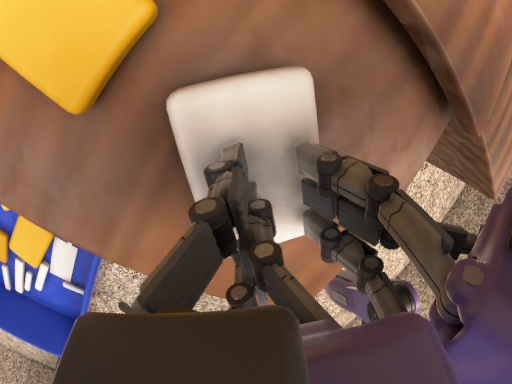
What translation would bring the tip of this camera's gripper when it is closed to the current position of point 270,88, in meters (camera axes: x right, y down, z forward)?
(0.015, -0.073, -0.012)

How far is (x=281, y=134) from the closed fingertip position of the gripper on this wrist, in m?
0.052

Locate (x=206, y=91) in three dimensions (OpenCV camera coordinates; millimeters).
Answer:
(-30, -60, 134)

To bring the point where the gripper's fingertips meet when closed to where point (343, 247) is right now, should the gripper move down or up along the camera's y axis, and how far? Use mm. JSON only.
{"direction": "down", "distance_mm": 26}

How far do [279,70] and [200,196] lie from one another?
0.100 m

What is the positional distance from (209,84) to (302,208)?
11.5 centimetres

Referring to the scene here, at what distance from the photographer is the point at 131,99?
0.146m

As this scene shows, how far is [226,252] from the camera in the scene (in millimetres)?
92

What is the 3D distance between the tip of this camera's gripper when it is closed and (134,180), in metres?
0.093

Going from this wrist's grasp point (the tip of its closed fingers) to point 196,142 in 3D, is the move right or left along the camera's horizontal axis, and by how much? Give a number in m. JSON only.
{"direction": "left", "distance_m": 0.032}

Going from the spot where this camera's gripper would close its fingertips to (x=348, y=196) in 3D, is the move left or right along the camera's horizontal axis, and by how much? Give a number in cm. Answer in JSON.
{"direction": "right", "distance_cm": 5.2}

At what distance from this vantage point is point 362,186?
10.6 cm

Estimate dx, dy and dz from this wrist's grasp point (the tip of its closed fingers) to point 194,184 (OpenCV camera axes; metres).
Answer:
(-0.036, -0.014, 0.006)

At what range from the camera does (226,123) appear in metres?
0.145

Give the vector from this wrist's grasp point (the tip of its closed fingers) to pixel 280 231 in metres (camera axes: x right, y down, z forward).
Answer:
(0.026, 0.023, 0.041)

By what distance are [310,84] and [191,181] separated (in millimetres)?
103

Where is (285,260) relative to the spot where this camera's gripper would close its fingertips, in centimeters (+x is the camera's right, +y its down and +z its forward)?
(3.7, 6.5, 9.8)

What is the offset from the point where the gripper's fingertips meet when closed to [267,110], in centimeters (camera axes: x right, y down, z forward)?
(1.3, -6.1, -0.6)

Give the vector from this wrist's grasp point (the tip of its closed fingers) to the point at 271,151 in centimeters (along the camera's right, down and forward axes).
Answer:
(1.6, -3.6, 0.7)

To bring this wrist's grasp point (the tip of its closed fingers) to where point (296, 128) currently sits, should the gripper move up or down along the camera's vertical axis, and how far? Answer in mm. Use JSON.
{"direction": "up", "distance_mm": 52}
